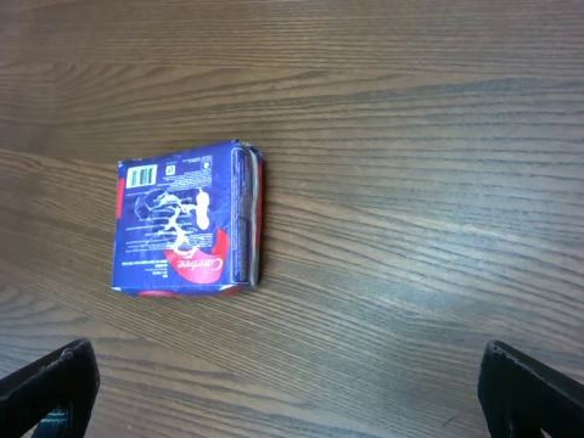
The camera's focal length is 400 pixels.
Q1. how far to the small barcode located at <141, 175> from the fingertips
(in cm) Just the number.
A1. 28.8

Q2. side-to-side offset of the blue packet located at <190, 190> from fingertips
(in cm)
A2. 7.9 left

